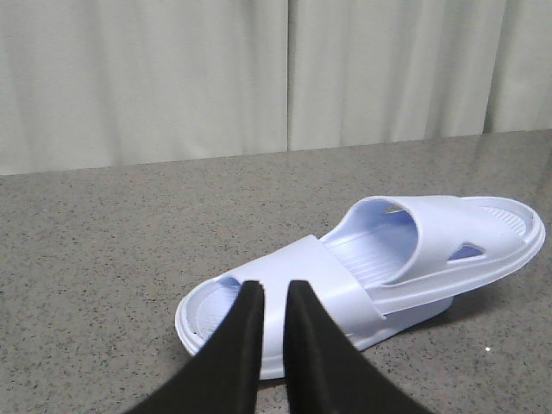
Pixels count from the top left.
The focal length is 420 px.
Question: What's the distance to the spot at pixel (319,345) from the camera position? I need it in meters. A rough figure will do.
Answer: approximately 0.08 m

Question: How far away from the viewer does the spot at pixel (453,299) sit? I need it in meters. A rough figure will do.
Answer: approximately 0.37 m

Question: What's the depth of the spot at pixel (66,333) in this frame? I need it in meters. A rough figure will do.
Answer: approximately 0.32 m

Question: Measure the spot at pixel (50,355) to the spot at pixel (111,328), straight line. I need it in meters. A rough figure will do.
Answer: approximately 0.04 m

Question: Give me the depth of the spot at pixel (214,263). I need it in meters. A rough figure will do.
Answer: approximately 0.40 m

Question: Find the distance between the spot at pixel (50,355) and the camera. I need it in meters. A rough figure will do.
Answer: approximately 0.30 m

